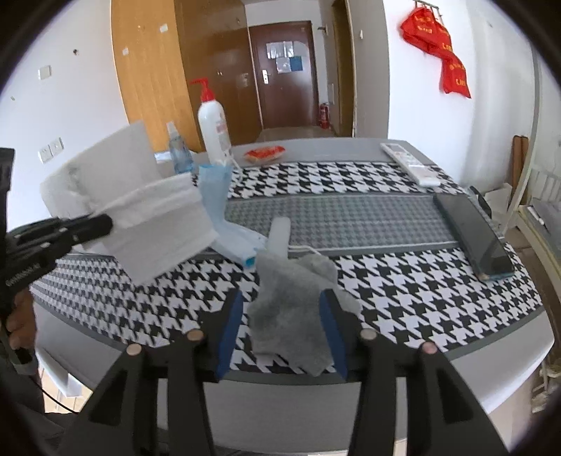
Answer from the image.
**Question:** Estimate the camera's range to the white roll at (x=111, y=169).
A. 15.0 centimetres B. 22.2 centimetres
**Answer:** B. 22.2 centimetres

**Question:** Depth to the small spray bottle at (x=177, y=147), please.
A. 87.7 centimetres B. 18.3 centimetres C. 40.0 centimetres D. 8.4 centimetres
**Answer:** C. 40.0 centimetres

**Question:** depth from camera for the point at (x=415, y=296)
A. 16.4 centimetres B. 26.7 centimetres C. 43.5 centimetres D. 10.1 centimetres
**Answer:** A. 16.4 centimetres

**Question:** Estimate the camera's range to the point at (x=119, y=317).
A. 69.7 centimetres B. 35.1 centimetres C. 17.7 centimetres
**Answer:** C. 17.7 centimetres

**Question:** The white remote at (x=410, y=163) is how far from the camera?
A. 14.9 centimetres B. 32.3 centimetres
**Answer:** B. 32.3 centimetres

